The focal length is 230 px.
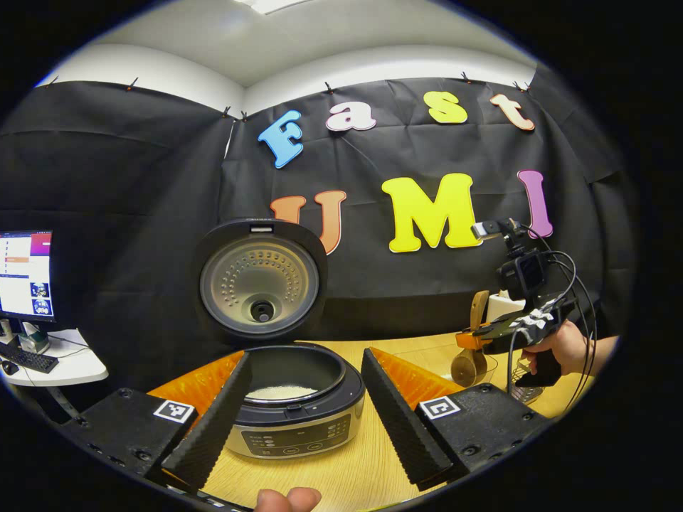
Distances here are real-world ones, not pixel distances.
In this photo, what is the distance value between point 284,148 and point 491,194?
0.837m

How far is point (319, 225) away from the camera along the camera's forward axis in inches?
31.75

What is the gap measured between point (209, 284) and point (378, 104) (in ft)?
3.196

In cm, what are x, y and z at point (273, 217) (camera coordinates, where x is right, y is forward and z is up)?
(-25.9, 83.5, 17.2)

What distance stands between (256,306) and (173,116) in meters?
1.030

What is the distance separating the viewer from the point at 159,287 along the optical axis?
63.7 centimetres

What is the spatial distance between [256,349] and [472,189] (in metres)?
0.791

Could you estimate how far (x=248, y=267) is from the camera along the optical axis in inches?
12.40

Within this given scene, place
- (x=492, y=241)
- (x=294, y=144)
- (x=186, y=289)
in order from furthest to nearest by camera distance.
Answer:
(x=294, y=144) → (x=186, y=289) → (x=492, y=241)

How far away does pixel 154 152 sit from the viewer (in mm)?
585

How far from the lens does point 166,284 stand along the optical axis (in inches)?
25.96

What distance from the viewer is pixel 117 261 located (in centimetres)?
50.6

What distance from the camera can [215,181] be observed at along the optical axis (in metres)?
0.858

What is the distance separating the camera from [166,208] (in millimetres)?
672

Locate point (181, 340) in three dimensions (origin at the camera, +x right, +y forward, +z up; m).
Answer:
(-0.618, 0.676, -0.385)

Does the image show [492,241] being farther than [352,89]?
No

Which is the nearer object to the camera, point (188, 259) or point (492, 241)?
point (492, 241)
